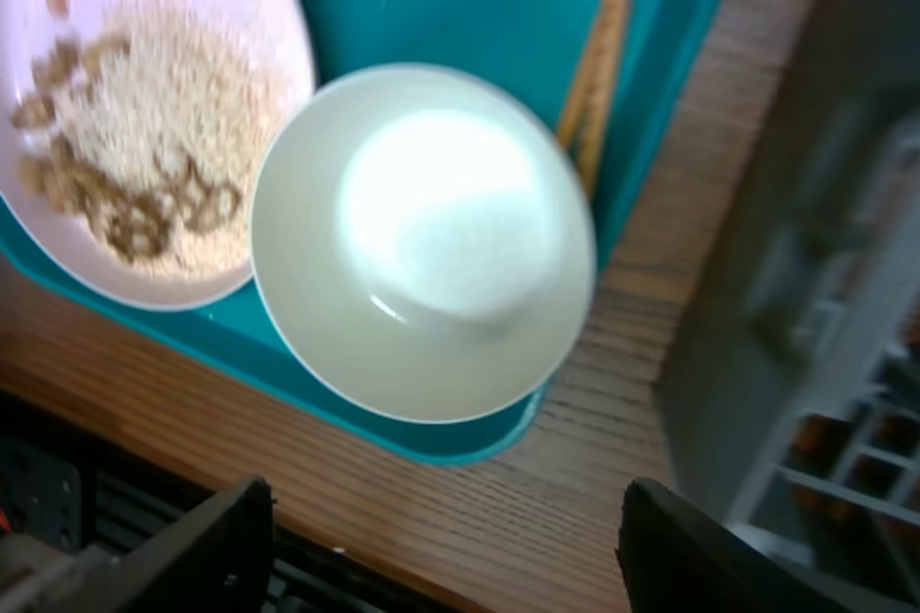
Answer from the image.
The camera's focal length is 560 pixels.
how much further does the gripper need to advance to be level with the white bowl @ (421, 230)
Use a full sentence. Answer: The approach-axis offset between the TCP and the white bowl @ (421, 230) is 134 mm.
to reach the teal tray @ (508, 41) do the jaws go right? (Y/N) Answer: Y
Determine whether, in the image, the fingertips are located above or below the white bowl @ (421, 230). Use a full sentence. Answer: In the image, the fingertips are below the white bowl @ (421, 230).
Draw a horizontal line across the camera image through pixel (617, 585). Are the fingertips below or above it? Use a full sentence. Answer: The fingertips appear above pixel (617, 585) in the camera image.
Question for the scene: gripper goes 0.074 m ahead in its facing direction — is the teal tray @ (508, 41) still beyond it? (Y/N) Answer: Y
